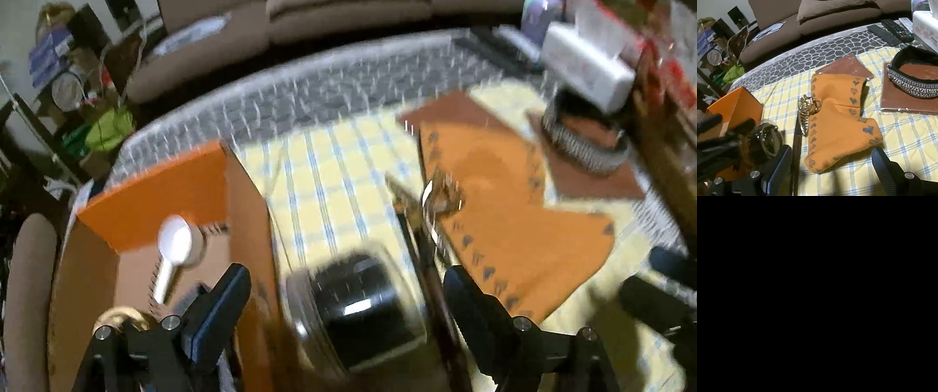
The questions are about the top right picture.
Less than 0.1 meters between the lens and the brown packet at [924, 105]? nope
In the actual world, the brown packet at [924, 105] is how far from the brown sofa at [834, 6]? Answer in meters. Roughly 0.836 meters.
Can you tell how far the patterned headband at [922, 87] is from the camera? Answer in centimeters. Its depth is about 18.5 centimeters.
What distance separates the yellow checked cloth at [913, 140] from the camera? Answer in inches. Approximately 6.7 inches.
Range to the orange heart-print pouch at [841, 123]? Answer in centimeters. Estimated at 18.6 centimeters.
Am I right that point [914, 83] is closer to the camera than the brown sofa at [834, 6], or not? yep
